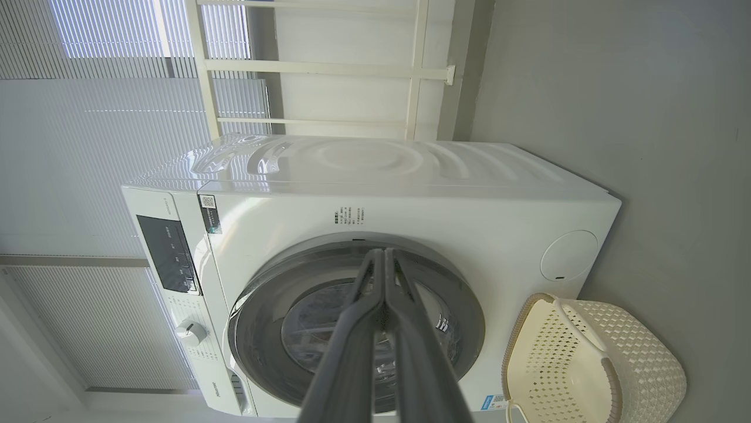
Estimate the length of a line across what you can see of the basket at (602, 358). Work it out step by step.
True size ~ 29.2 cm
Endpoints: (504, 358), (675, 358)
Size in pixels = 675 - 504 = 171 px
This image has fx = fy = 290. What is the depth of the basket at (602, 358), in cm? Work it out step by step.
Depth = focal length * true size / size in pixels = 290 * 29.2 / 171 = 49.5 cm
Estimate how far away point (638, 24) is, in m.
0.437
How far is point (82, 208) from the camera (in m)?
1.311
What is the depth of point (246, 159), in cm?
53.1
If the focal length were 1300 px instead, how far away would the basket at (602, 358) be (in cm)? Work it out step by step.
Depth = focal length * true size / size in pixels = 1300 * 29.2 / 171 = 222.0 cm
